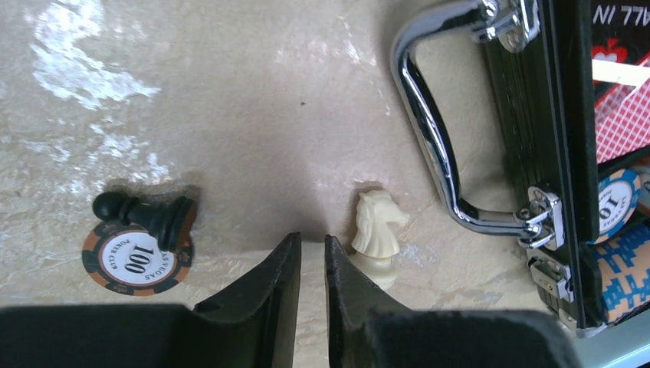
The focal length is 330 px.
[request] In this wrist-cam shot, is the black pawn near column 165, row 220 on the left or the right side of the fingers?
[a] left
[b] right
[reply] a
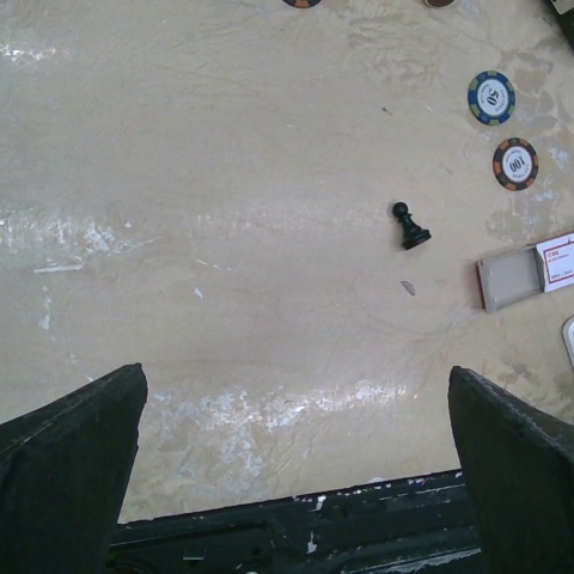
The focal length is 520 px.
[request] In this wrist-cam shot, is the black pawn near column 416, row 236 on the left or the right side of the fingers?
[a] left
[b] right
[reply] b
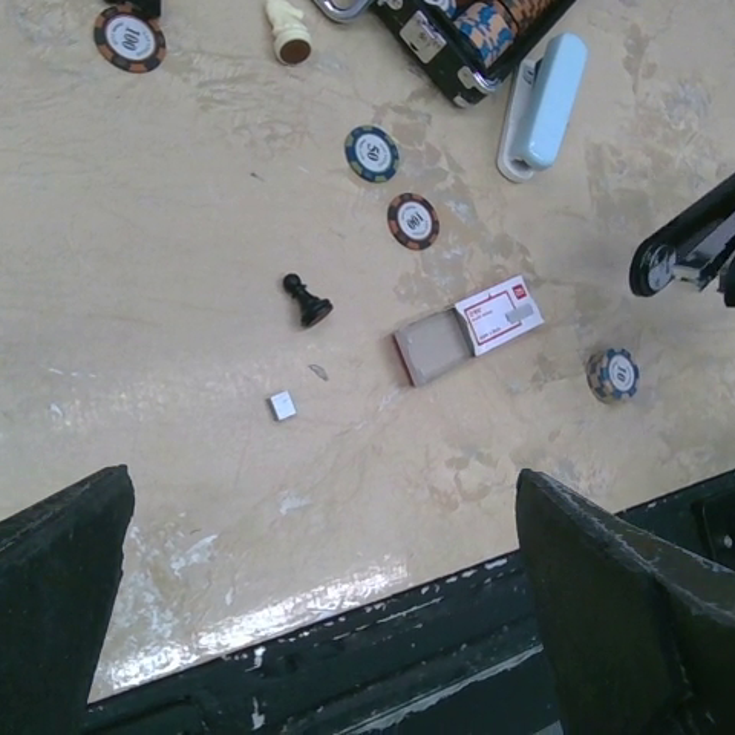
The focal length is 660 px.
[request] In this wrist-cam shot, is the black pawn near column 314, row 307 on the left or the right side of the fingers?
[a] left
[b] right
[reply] a
